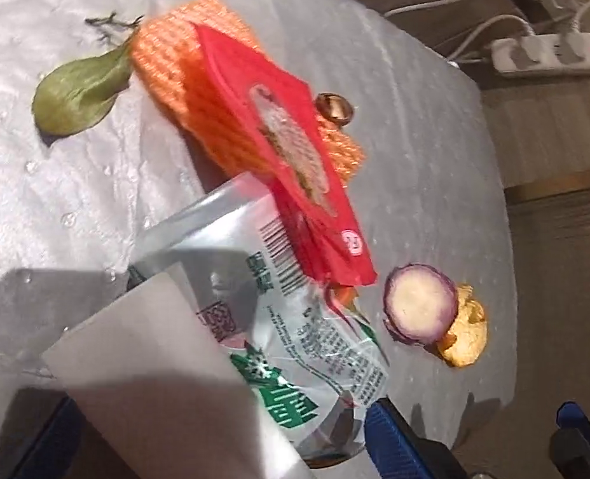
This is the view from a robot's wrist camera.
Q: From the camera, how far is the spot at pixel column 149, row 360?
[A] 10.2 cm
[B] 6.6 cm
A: [A] 10.2 cm
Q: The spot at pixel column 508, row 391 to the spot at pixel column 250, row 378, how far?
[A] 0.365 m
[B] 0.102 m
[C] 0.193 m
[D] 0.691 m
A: [A] 0.365 m
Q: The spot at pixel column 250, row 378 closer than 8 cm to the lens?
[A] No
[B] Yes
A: [A] No
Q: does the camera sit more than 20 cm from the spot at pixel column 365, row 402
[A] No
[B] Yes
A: [A] No
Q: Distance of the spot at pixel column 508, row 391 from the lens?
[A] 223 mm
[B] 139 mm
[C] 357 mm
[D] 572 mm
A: [C] 357 mm
